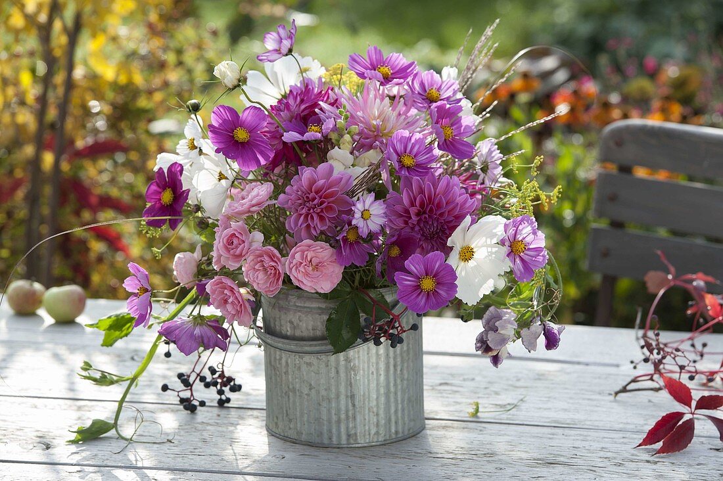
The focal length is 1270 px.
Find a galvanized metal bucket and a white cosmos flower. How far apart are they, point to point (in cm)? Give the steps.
Galvanized metal bucket: pixel (337, 380), depth ≈ 136.7 cm
White cosmos flower: pixel (478, 257), depth ≈ 126.8 cm
Gap in the image plane ≈ 19.6 cm
Depth gap = 136.7 − 126.8 = 9.9 cm
Straight-line distance = √(gap in the image plane² + depth gap²) = √(19.6² + 9.9²) = 22.0 cm
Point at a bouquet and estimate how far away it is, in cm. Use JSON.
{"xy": [341, 213], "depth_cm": 127.5}
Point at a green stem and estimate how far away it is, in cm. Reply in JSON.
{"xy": [147, 361], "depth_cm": 142.8}
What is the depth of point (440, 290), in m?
1.25
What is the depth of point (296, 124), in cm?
128.3
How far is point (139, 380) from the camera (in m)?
1.60
